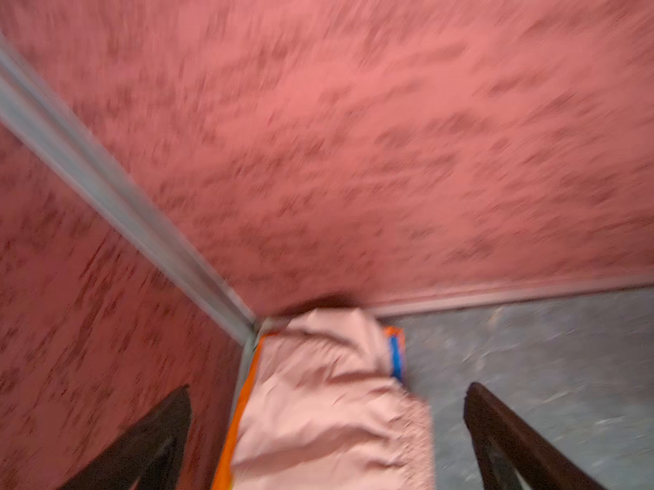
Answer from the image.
the surface at (83, 49) distance from viewpoint (m) = 0.238
the surface at (471, 350) z distance from camera (m) = 0.437
the surface at (471, 350) to the surface at (595, 359) dist (m) = 0.159
which nearer the surface at (465, 27) or the surface at (650, 259) = surface at (465, 27)
the surface at (595, 359) depth estimate (m) = 0.390
the surface at (286, 226) camera range (m) = 0.389
